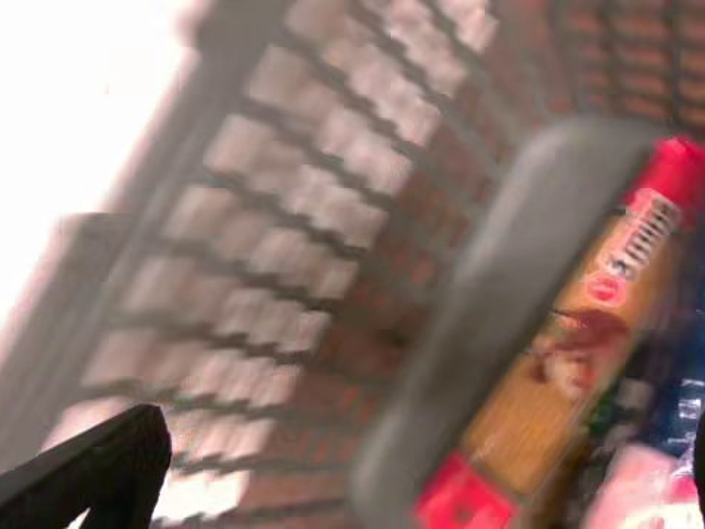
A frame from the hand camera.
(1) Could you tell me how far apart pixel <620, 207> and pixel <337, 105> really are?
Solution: distance from pixel <620, 207> to pixel <337, 105> is roughly 19.6 cm
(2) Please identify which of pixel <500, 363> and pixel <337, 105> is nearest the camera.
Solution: From the camera's viewpoint, the closer of pixel <500, 363> and pixel <337, 105> is pixel <337, 105>.
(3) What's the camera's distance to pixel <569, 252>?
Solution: The camera sees pixel <569, 252> at a depth of 31.3 cm.
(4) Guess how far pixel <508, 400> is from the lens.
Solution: The distance from the camera to pixel <508, 400> is 30.3 cm.
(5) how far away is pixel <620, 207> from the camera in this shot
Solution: Measured from the camera, pixel <620, 207> is 30.1 cm away.
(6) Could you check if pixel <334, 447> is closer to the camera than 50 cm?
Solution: yep
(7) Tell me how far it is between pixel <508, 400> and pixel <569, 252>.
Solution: Taking depth into account, pixel <508, 400> and pixel <569, 252> are 10.8 cm apart.
